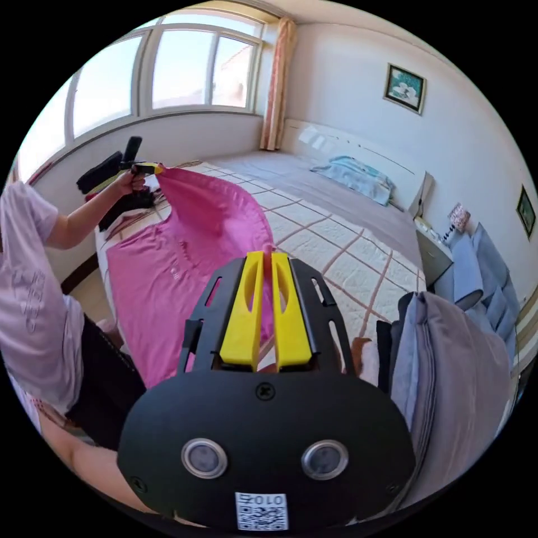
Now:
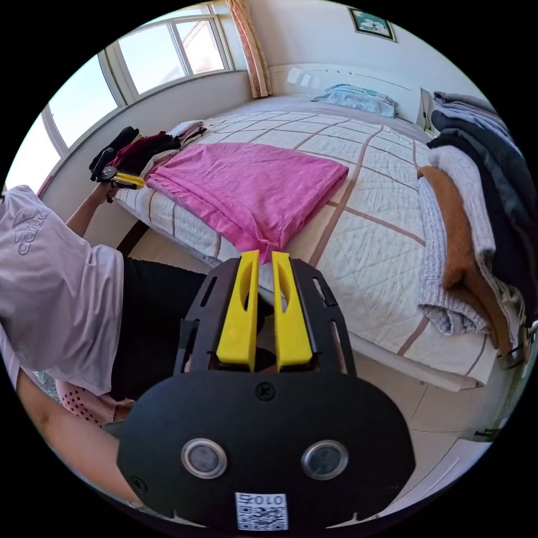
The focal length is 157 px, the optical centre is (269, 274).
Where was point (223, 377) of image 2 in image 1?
on the gripper
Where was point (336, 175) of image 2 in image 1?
hidden
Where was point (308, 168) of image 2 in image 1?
hidden
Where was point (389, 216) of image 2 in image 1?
hidden
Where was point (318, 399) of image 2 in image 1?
on the gripper
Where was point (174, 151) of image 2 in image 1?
[146, 210]
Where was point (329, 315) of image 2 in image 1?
on the gripper
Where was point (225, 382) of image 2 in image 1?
on the gripper
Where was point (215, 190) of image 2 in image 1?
[144, 319]
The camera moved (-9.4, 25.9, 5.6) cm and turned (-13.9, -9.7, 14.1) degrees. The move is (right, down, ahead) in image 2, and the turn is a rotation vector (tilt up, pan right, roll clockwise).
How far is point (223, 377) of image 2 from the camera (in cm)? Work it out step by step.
Match in image 1: it moves with the camera, so can't triangulate
Estimated depth ≈ 4.8 cm
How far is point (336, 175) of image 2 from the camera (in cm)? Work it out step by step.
Match in image 1: hidden, so can't triangulate
Estimated depth ≈ 23.0 cm
